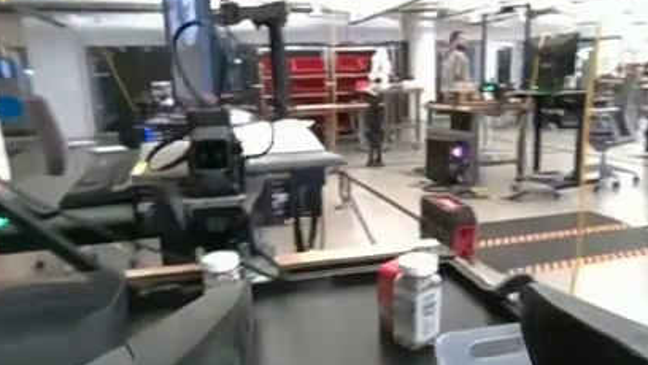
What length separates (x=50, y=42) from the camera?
449.6cm

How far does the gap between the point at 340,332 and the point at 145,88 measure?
4376 mm

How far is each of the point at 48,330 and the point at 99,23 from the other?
14.643 feet

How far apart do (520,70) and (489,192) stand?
1385 mm

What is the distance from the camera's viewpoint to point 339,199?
4061 millimetres

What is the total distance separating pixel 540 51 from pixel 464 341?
469.6 centimetres

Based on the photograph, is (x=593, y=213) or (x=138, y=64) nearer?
(x=593, y=213)

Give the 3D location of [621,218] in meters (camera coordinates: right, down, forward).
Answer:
(2.153, 0.258, 3.617)

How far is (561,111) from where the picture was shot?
4.652m

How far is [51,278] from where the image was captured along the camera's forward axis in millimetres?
670

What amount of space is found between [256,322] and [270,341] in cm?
5.5

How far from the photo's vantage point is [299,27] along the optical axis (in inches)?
195.16

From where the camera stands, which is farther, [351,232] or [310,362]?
[351,232]

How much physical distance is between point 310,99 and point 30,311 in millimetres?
4442

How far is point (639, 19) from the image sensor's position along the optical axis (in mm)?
4965

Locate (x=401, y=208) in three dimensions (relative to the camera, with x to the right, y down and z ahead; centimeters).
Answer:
(56.8, 19.6, 375.9)

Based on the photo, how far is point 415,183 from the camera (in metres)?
4.518

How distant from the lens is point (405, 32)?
5088mm

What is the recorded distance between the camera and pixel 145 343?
7.3 centimetres

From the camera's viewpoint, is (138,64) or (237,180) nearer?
(237,180)

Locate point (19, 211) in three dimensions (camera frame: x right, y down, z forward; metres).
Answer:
(-0.423, 0.041, 0.719)

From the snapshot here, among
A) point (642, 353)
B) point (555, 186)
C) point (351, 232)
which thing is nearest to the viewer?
point (642, 353)

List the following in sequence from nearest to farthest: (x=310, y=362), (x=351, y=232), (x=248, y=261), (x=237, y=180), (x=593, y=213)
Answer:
(x=310, y=362) → (x=237, y=180) → (x=248, y=261) → (x=351, y=232) → (x=593, y=213)
